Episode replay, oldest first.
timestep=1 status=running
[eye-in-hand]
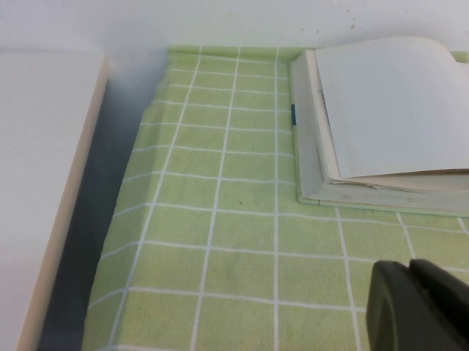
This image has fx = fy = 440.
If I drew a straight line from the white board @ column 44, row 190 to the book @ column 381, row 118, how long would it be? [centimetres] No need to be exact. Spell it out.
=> Thirty-two centimetres
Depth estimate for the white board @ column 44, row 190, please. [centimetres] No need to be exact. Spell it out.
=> Forty centimetres
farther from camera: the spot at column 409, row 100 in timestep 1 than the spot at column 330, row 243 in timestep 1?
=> Yes
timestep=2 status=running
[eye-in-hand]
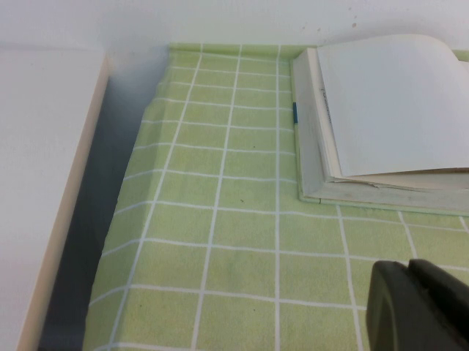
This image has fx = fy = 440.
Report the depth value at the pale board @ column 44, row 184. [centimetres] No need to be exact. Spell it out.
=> Forty-one centimetres
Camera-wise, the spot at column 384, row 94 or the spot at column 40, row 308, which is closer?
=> The spot at column 40, row 308
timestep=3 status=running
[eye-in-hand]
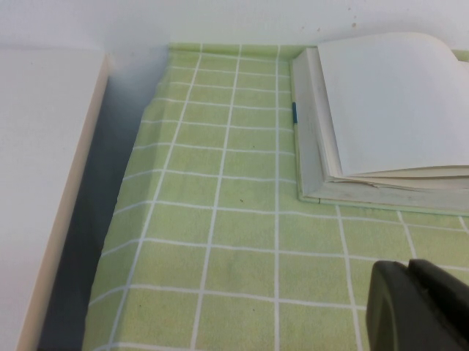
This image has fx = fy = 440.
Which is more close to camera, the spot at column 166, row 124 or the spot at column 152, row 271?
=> The spot at column 152, row 271
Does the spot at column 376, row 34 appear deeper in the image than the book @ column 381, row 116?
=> Yes
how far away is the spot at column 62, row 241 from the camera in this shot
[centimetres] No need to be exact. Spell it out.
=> Thirty-six centimetres
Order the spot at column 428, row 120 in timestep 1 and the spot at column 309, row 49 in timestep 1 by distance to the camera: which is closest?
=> The spot at column 428, row 120 in timestep 1
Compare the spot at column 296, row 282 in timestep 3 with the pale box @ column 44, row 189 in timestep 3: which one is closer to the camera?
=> The spot at column 296, row 282 in timestep 3
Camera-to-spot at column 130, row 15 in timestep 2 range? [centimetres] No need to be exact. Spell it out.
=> Fifty-six centimetres
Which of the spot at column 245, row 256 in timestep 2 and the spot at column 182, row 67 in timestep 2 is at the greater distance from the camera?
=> The spot at column 182, row 67 in timestep 2
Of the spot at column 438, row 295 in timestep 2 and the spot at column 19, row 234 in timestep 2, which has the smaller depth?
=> The spot at column 438, row 295 in timestep 2
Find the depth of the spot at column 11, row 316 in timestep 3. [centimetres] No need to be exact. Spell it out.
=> Thirty centimetres
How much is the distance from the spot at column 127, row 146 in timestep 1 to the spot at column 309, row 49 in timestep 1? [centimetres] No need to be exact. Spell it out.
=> Thirty-two centimetres
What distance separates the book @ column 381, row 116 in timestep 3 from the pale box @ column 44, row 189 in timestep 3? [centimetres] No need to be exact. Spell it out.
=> Thirty-one centimetres
